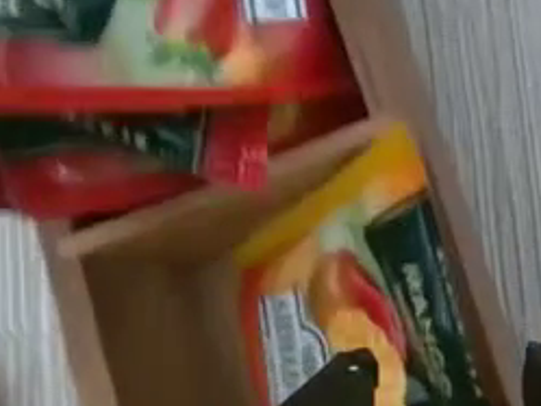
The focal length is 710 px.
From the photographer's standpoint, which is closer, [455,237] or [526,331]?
[455,237]

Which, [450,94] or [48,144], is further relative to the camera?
[450,94]

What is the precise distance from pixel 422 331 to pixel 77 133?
0.065 metres

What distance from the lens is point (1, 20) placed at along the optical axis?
0.363ft

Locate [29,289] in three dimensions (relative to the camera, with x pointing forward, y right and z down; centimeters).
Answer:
(20.7, -6.6, 2.5)

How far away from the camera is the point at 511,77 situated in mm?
162

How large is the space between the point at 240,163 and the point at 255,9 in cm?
2.7

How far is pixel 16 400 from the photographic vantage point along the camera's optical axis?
0.203 metres

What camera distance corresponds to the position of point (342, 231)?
5.03 inches

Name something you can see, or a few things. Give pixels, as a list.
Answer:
- orange-yellow sachet (383,354)

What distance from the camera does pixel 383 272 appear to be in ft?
0.396

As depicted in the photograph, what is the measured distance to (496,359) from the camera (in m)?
0.107

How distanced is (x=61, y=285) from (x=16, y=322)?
0.083 meters

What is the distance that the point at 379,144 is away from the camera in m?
0.122

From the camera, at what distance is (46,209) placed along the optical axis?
123 mm

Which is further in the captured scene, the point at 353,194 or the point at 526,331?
the point at 526,331

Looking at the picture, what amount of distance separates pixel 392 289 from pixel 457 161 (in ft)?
0.187

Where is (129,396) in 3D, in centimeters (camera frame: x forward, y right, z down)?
(13.0, -2.5, 3.5)
